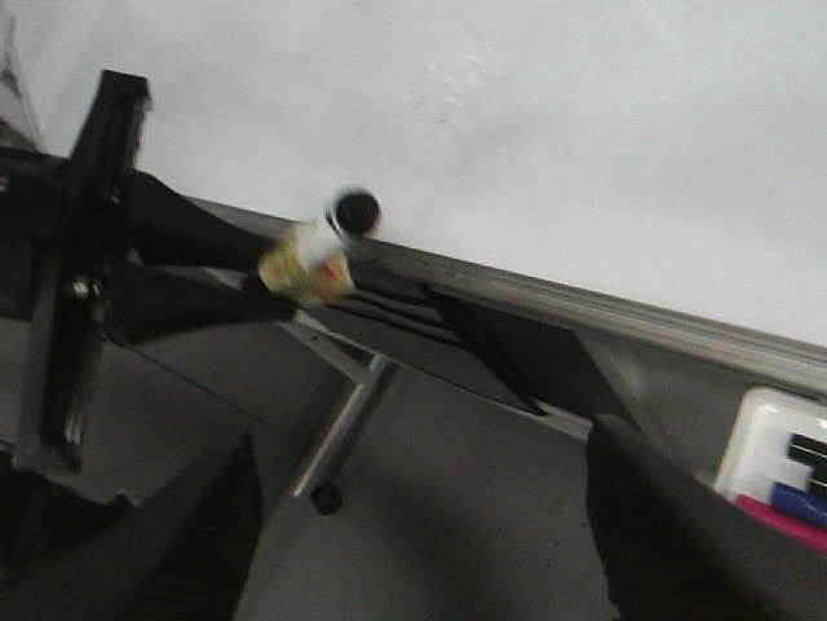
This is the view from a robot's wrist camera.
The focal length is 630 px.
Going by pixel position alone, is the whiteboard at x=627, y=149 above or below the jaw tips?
above
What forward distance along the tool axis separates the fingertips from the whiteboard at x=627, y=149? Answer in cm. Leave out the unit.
17.8
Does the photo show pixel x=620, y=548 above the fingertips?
no
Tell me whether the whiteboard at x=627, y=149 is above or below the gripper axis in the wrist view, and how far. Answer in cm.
up 3.4
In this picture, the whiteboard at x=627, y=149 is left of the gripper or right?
right
